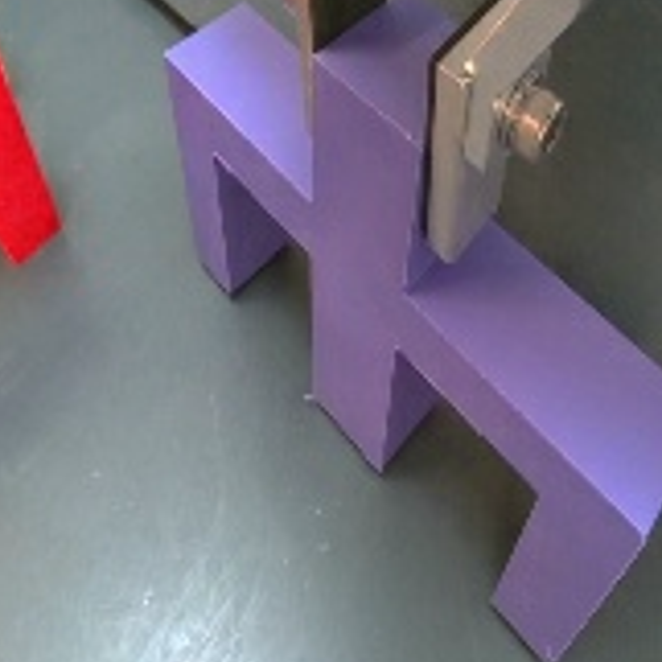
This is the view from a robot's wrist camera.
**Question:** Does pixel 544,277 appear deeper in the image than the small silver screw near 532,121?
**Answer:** yes

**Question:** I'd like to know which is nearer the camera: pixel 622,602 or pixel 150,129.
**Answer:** pixel 622,602

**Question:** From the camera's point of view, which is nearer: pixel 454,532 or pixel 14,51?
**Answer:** pixel 454,532

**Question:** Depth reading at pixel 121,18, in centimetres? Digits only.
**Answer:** 30.5

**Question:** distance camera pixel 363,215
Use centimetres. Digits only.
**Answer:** 14.7

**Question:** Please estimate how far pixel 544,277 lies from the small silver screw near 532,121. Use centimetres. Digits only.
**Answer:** 5.2

